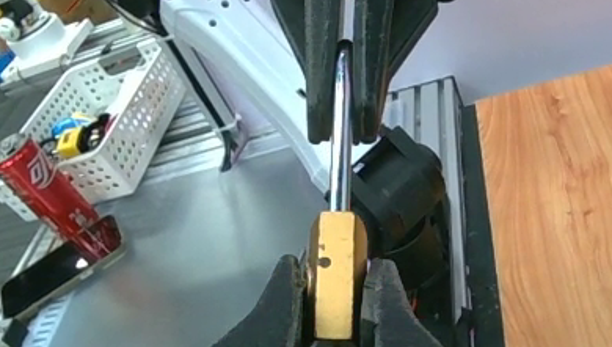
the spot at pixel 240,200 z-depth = 819 millimetres
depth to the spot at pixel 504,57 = 795 millimetres
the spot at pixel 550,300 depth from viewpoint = 530 millimetres
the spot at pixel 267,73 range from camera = 514 millimetres
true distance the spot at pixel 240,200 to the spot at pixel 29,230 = 2192 millimetres
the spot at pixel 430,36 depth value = 802 millimetres
